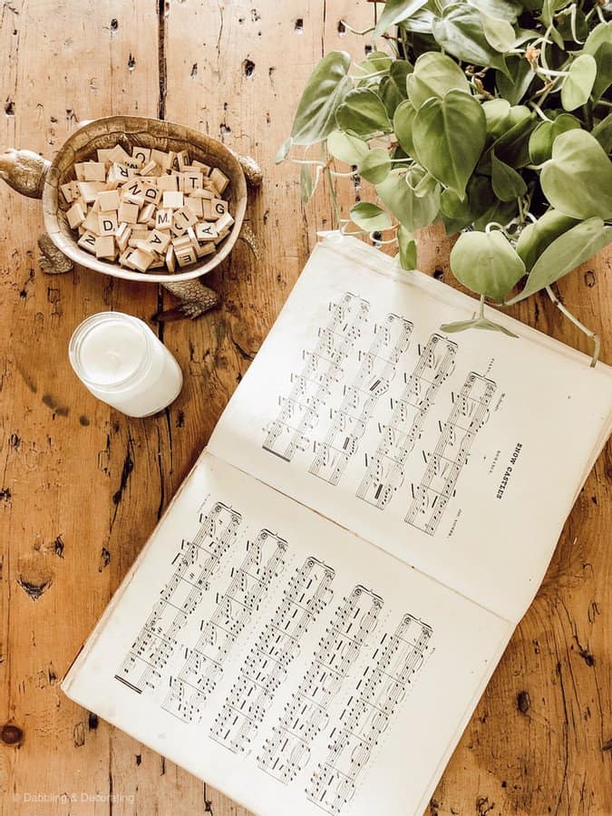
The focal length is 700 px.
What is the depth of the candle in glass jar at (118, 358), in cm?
83.0
